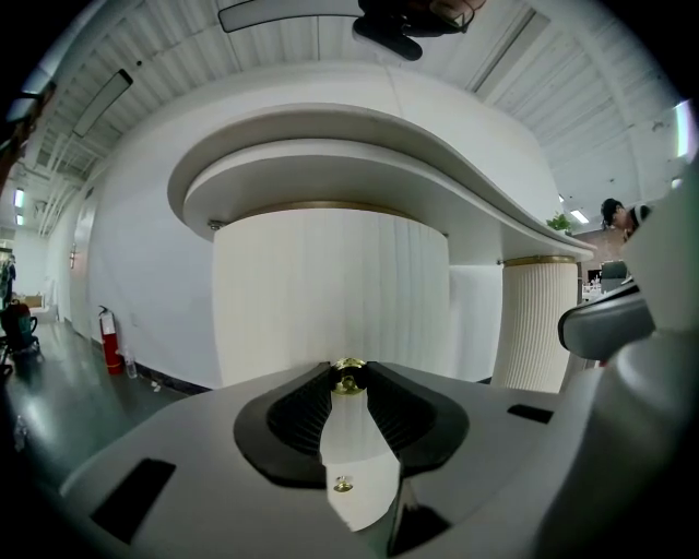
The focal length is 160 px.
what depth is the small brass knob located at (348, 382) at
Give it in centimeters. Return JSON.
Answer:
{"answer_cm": 9.8}
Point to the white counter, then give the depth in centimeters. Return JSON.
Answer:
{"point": [360, 141], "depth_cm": 8.9}
